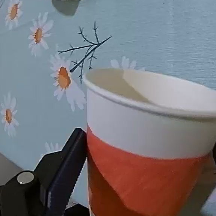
1. If you stretched a string from the surface at (215,126) straight to the orange-banded cup at (146,157), how long would it be?
about 30 millimeters
2. Is the distance from the camera to the orange-banded cup at (146,157) smaller than the distance from the camera to the surface at (88,154)? Write 1 for yes and 0 for no.
1
3. Could you estimate how far the surface at (193,41) is from the camera?
about 134 millimeters
4. Who's closer to the camera, the surface at (40,207) or the surface at (53,143)?
the surface at (40,207)
5. What's the distance from my viewpoint to the surface at (19,55)?
about 293 millimeters
6. How far does the surface at (215,126) lie from the point of view of this shot?
about 85 millimeters
7. Tell me the distance from the viewpoint to the surface at (29,177).
about 81 millimeters
8. The surface at (88,154) is how far from the surface at (53,143)?
about 140 millimeters
